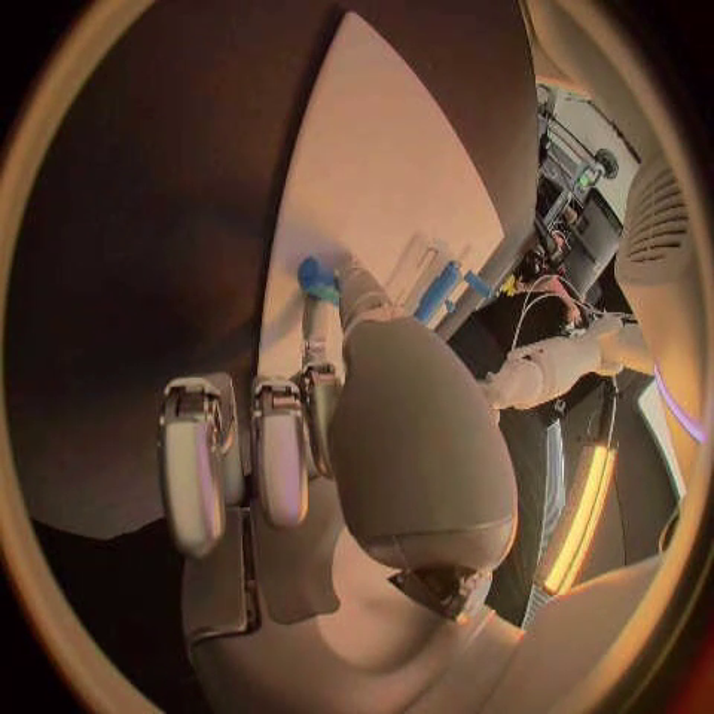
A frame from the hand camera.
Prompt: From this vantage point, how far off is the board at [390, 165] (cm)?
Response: 8.6 cm

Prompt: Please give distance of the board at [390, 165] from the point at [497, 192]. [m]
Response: 0.179 m

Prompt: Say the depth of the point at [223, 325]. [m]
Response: 0.097 m

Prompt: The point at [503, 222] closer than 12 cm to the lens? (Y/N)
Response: N

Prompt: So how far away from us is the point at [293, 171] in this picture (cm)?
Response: 6.4 cm

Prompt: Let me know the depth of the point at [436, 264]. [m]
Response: 0.161 m

